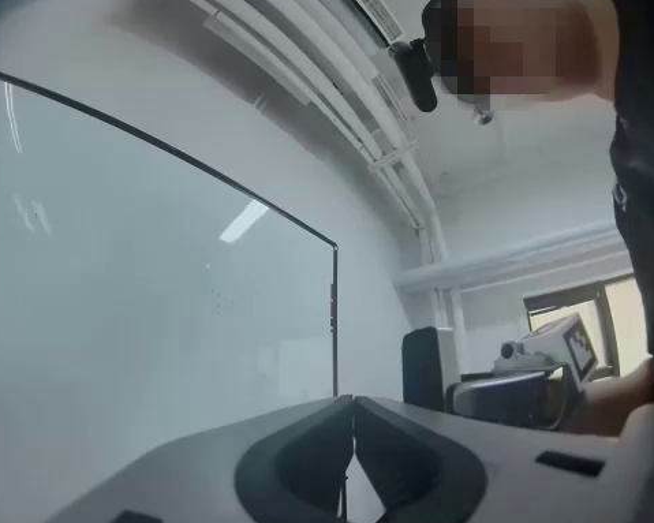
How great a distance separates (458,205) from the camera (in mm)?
2041

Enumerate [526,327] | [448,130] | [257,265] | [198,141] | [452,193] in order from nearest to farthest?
[257,265], [198,141], [526,327], [448,130], [452,193]

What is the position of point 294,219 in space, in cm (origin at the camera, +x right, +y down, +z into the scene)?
(-10.8, -13.9, 68.3)

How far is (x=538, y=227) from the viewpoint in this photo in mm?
1416

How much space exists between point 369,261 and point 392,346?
2.362 ft

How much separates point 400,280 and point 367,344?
78.2 centimetres

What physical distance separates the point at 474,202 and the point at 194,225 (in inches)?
98.17

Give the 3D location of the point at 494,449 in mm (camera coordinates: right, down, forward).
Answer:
(51, 58, 35)

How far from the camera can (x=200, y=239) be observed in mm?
438

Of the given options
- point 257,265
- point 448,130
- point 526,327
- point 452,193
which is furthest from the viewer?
point 452,193

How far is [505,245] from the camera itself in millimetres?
1280

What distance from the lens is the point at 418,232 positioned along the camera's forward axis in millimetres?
2176

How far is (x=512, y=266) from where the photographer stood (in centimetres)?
132.2

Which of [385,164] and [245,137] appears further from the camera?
[385,164]

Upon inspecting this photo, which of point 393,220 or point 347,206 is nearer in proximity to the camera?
point 347,206

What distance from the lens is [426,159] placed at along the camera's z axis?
2066 mm

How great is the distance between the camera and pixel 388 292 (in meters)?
1.713

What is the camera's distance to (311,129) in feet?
5.162

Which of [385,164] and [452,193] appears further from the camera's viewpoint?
[452,193]

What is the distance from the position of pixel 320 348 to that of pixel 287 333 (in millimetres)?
128

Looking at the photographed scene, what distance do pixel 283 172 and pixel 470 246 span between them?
71.37 inches

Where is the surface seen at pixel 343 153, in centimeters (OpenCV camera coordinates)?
(13.4, -101.8, 186.7)

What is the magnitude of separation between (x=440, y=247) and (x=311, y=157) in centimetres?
129.4
